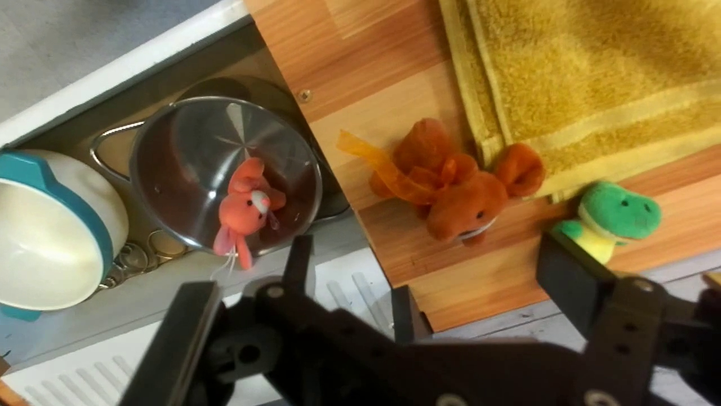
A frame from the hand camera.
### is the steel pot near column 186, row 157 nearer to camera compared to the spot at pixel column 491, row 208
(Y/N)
N.

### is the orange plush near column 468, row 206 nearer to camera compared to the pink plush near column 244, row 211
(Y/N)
Y.

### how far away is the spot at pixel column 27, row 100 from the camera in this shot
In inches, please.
Roughly 32.8 in.

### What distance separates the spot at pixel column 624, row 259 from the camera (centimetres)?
Roughly 25.0 cm.

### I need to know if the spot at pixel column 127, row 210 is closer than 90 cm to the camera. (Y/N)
Y.

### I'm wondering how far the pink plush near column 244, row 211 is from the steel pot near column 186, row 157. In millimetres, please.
Roughly 65 mm.

